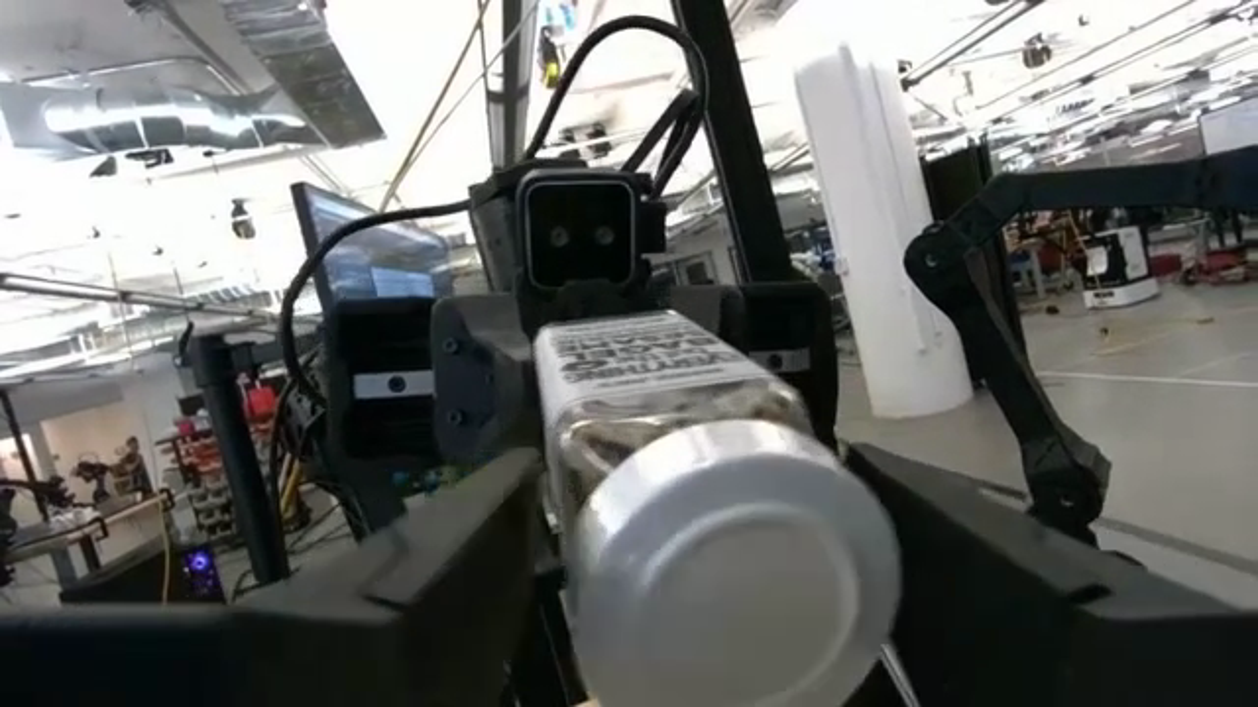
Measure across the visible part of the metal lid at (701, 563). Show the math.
Physical size ≈ 4.2 cm
Edges: (571, 563), (897, 563)
Size in pixels = 897 - 571 = 326 px
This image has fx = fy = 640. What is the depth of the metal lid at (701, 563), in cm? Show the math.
Depth = focal length * physical size / size in pixels = 640 * 4.2 / 326 = 8.2 cm
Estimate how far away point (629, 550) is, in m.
0.076
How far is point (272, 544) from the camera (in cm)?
99.3
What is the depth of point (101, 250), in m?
4.038
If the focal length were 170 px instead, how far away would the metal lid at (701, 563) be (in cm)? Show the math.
Depth = focal length * physical size / size in pixels = 170 * 4.2 / 326 = 2.2 cm
